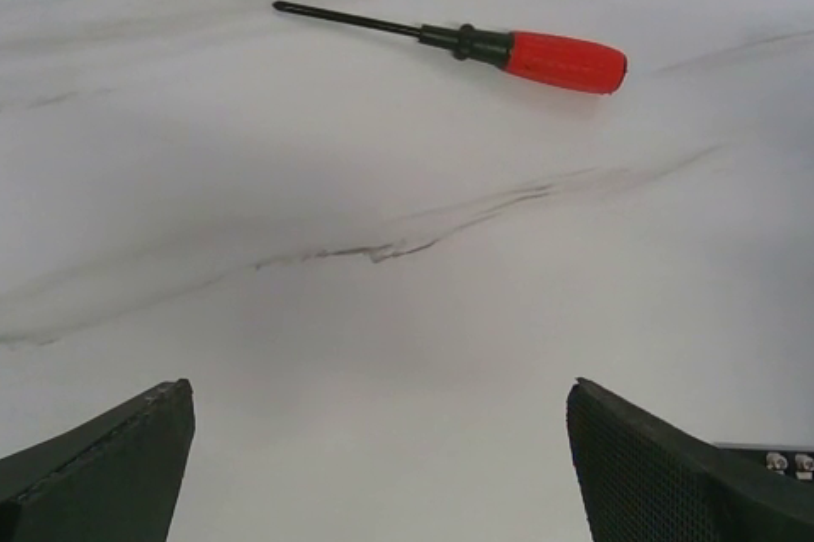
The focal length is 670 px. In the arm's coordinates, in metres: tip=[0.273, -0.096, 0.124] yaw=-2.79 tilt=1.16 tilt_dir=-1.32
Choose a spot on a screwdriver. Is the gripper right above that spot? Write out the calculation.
Screwdriver: pixel (566, 62)
Going straight down, the gripper lands at: (291, 433)
Error right in the image ≈ 0.119 m
Error up in the image ≈ 0.170 m
Image right, in the arm's axes = (cos(yaw), sin(yaw)) = (cos(-2.79), sin(-2.79)) = (-0.939, -0.344)
Image up, in the arm's axes = (-sin(yaw), cos(yaw)) = (0.344, -0.939)
Move = error right * image right + error up * image up = 0.119 * (-0.939, -0.344) + 0.170 * (0.344, -0.939) = (-0.053, -0.201) m
New position = tip + move = (0.273, -0.096) + (-0.053, -0.201) = (0.220, -0.297) m
Distance to move = sqrt((-0.053)^2 + (-0.201)^2) = 0.208 m
Lined up (within 0.02 m)? 0.208 >= 0.02, so no
